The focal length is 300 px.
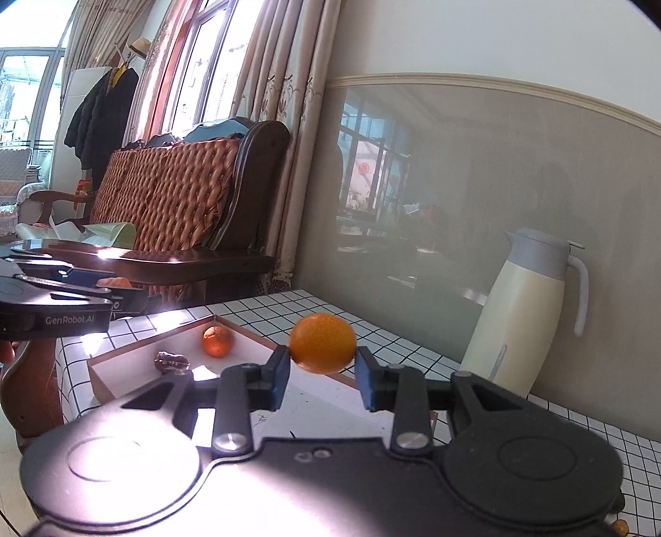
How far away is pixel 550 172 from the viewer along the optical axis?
42.0 centimetres

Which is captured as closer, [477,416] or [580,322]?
[477,416]

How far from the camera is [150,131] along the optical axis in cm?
159.8

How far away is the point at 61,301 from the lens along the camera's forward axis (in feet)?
0.380

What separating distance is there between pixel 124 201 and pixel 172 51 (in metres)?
1.246

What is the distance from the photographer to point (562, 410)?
388 millimetres

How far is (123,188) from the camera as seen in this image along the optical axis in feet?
3.937

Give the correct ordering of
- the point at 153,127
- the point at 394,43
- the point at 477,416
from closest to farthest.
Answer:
the point at 477,416 < the point at 394,43 < the point at 153,127

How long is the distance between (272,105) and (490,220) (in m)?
0.620

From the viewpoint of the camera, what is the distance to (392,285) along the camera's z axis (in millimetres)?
652

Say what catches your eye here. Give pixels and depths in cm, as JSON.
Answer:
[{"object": "smooth orange", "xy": [323, 343], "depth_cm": 13.9}, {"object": "mandarin", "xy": [218, 341], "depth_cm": 39.3}]

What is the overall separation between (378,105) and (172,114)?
65.99 inches

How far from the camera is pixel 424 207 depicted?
0.592 meters

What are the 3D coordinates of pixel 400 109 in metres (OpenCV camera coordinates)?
(0.172, -0.380, 0.594)

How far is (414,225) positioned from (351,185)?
185 mm

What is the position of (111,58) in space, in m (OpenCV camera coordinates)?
(-2.287, -2.403, 2.050)

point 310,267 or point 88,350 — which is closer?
point 88,350

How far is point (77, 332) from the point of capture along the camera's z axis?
120 millimetres
